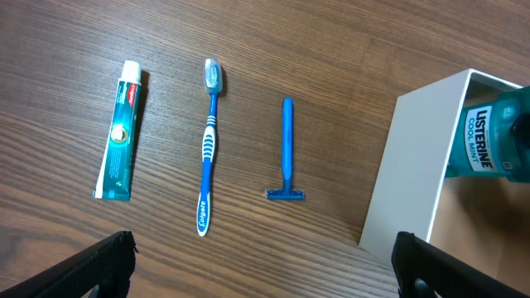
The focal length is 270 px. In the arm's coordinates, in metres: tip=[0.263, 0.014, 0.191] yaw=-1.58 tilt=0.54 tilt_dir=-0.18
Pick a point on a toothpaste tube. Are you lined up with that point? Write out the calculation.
Toothpaste tube: at (113, 185)
Spot straight below the gripper: (245, 193)
Offset right in the picture ~ -0.136 m
Offset up in the picture ~ 0.009 m
Picture right, in the arm's axes = (cos(yaw), sin(yaw)) = (cos(-1.58), sin(-1.58)) = (-0.009, -1.000)
Picture up, in the arm's axes = (-sin(yaw), cos(yaw)) = (1.000, -0.009)
Move = offset right * picture right + offset up * picture up = -0.136 * (-0.009, -1.000) + 0.009 * (1.000, -0.009) = (0.010, 0.136) m
New position = tip + move = (0.263, 0.014) + (0.010, 0.136) = (0.273, 0.150) m
Length of the move = sqrt(0.010**2 + 0.136**2) = 0.136 m
Lined up (within 0.02 m)? 0.136 >= 0.02, so no
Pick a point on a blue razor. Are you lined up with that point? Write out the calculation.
Blue razor: at (286, 194)
Spot straight below the gripper: (245, 193)
Offset right in the picture ~ 0.044 m
Offset up in the picture ~ 0.000 m
Picture right, in the arm's axes = (cos(yaw), sin(yaw)) = (cos(-1.58), sin(-1.58)) = (-0.009, -1.000)
Picture up, in the arm's axes = (-sin(yaw), cos(yaw)) = (1.000, -0.009)
Move = offset right * picture right + offset up * picture up = 0.044 * (-0.009, -1.000) + 0.000 * (1.000, -0.009) = (0.000, -0.044) m
New position = tip + move = (0.263, 0.014) + (0.000, -0.044) = (0.263, -0.030) m
Length of the move = sqrt(0.000**2 + (-0.044)**2) = 0.044 m
Lined up (within 0.02 m)? 0.044 >= 0.02, so no
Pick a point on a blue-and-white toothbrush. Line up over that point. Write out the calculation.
Blue-and-white toothbrush: at (212, 65)
Spot straight below the gripper: (245, 193)
Offset right in the picture ~ -0.037 m
Offset up in the picture ~ 0.136 m
Picture right, in the arm's axes = (cos(yaw), sin(yaw)) = (cos(-1.58), sin(-1.58)) = (-0.009, -1.000)
Picture up, in the arm's axes = (-sin(yaw), cos(yaw)) = (1.000, -0.009)
Move = offset right * picture right + offset up * picture up = -0.037 * (-0.009, -1.000) + 0.136 * (1.000, -0.009) = (0.136, 0.036) m
New position = tip + move = (0.263, 0.014) + (0.136, 0.036) = (0.399, 0.050) m
Length of the move = sqrt(0.136**2 + 0.036**2) = 0.141 m
Lined up before moving (within 0.02 m)? 0.141 >= 0.02, so no
